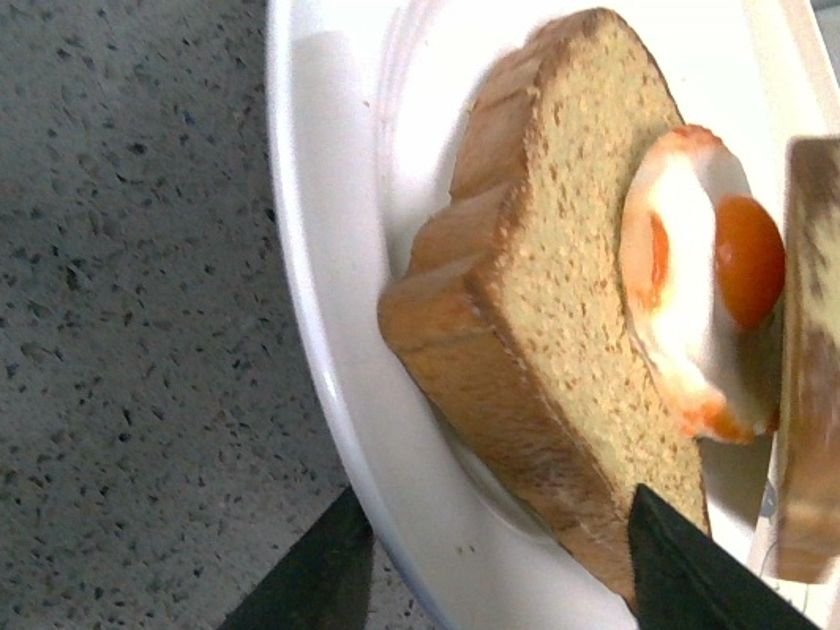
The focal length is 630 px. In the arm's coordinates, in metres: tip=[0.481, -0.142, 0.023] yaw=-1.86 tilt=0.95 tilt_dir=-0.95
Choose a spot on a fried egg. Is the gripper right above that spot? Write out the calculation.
Fried egg: at (706, 285)
Spot straight below the gripper: (474, 519)
Offset right in the image ~ 0.062 m
Offset up in the image ~ 0.053 m
Image right, in the arm's axes = (cos(yaw), sin(yaw)) = (cos(-1.86), sin(-1.86)) = (-0.285, -0.958)
Image up, in the arm's axes = (-sin(yaw), cos(yaw)) = (0.958, -0.285)
Move = offset right * image right + offset up * image up = 0.062 * (-0.285, -0.958) + 0.053 * (0.958, -0.285) = (0.033, -0.075) m
Target = tip + move = (0.481, -0.142) + (0.033, -0.075) = (0.514, -0.217) m
Distance to move = sqrt(0.033**2 + (-0.075)**2) = 0.082 m
Lined up (within 0.02 m)? 0.082 >= 0.02, so no
